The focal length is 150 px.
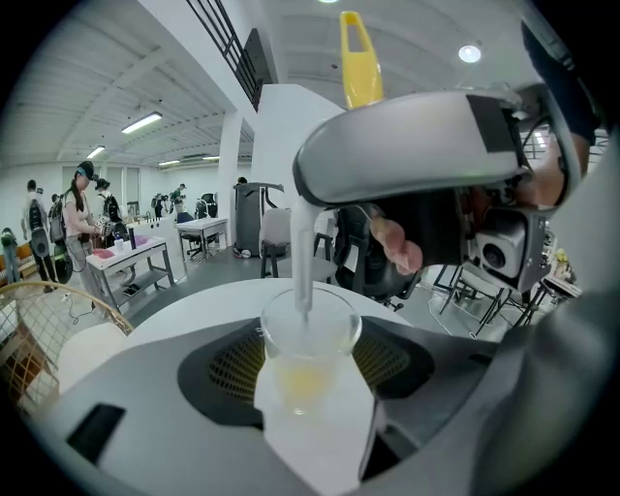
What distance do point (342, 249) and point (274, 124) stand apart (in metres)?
3.319

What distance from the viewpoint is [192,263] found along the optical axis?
184.2 centimetres

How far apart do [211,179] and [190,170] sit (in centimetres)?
114.5

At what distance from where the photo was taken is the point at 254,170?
2890 mm

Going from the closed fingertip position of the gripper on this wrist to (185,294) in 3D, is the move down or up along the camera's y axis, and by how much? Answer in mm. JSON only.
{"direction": "down", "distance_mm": 384}

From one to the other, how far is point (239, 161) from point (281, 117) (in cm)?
289.0

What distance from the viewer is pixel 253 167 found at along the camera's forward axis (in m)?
2.872

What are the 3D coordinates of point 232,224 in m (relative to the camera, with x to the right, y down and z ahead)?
(-1.313, -0.411, 2.375)

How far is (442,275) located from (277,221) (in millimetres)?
2220

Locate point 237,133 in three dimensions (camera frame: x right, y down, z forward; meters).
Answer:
(-1.192, -1.949, 1.961)

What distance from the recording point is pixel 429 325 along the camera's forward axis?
1034mm

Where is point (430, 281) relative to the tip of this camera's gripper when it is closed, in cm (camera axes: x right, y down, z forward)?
(183.3, 45.5, 167.9)

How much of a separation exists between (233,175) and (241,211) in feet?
2.947

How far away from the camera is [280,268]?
3.062 feet

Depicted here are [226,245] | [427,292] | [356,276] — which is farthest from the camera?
[226,245]

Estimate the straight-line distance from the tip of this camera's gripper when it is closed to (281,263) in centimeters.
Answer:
92.0

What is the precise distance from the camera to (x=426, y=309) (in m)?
1.236

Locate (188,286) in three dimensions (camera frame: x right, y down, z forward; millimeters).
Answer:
(-1224, 396, 1224)

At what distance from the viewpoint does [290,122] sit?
261.2 centimetres

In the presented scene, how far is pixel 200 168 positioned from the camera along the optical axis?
4.524 metres

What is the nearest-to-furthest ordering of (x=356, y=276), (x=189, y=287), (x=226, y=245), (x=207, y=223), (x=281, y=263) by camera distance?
(x=356, y=276)
(x=281, y=263)
(x=189, y=287)
(x=207, y=223)
(x=226, y=245)

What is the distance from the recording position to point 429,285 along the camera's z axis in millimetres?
1685

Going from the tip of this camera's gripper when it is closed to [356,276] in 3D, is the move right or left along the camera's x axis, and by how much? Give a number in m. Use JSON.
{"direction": "right", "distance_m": 0.282}

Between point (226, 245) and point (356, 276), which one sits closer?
point (356, 276)

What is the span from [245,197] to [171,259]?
7.226 ft

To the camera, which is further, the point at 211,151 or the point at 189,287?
the point at 211,151

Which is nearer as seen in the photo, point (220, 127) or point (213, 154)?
point (220, 127)
